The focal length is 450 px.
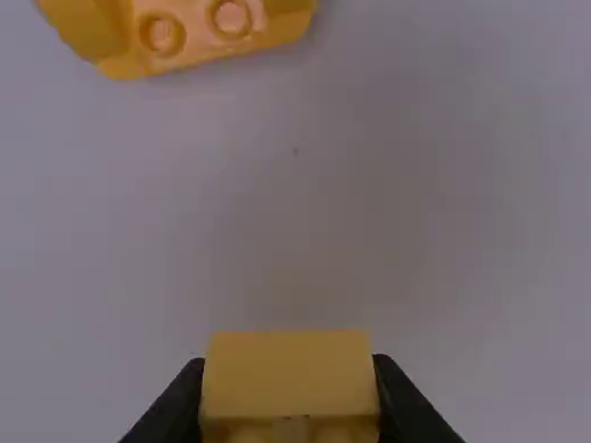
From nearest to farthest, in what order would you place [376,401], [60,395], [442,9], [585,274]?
[376,401] < [442,9] < [585,274] < [60,395]

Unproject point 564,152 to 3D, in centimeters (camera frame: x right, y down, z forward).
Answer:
(7.4, -1.9, 12.3)

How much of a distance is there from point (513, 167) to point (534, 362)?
6.7cm

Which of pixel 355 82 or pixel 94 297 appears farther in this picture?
pixel 94 297

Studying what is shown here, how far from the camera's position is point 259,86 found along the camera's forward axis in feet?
0.39

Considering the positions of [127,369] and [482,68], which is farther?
[127,369]

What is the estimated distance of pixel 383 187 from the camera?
0.13 meters

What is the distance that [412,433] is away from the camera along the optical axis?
6.3cm

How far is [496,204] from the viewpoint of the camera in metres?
0.13

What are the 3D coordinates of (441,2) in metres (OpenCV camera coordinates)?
(0.036, -0.054, 0.111)

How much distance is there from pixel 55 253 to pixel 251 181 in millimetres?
67

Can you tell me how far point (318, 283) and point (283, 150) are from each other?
43 millimetres

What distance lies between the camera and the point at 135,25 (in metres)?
0.09

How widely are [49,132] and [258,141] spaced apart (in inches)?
2.34

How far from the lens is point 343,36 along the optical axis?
114 millimetres

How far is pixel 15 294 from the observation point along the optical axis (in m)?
0.15

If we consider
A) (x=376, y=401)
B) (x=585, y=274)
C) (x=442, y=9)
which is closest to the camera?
(x=376, y=401)

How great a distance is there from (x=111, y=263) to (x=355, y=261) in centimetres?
7.6

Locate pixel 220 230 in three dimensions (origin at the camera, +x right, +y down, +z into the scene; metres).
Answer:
(-0.022, 0.003, 0.135)

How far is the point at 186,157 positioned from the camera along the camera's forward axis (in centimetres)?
12.7

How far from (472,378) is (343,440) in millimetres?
88

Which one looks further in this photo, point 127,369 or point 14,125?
point 127,369

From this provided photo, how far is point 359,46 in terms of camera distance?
115 mm
